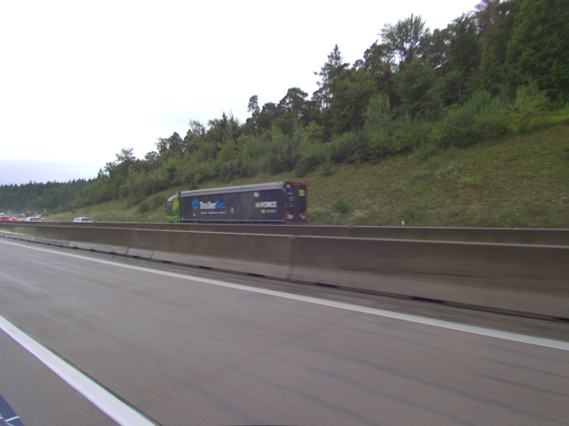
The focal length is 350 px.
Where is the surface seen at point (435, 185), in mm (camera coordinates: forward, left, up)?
(32131, -13295, 2389)

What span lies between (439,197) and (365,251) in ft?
85.4

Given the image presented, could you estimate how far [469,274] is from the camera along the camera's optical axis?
594 cm

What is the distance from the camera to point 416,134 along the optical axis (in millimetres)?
38682

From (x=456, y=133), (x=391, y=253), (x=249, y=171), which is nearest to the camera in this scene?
(x=391, y=253)

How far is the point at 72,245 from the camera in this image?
16652mm

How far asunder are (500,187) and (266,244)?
26.3 metres

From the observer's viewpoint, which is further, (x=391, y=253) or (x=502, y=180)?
(x=502, y=180)

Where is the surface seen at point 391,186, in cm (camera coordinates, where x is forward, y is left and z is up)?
(3496, -1027, 246)

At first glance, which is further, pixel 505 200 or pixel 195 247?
pixel 505 200

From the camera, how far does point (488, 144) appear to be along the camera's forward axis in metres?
34.1

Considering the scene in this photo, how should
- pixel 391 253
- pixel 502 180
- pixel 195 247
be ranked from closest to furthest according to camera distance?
pixel 391 253 → pixel 195 247 → pixel 502 180

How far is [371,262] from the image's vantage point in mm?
6942

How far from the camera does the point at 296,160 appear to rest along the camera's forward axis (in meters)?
48.8

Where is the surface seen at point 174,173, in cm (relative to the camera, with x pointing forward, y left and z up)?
(6848, 2157, 751)

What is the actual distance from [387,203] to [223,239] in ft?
84.1

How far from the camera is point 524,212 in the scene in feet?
82.9

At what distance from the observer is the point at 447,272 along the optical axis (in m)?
6.12

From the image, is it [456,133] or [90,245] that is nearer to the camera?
[90,245]

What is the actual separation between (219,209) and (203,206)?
7.82 feet

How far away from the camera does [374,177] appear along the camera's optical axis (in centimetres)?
3741

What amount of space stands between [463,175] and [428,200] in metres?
4.20

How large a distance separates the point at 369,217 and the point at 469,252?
26.4 metres
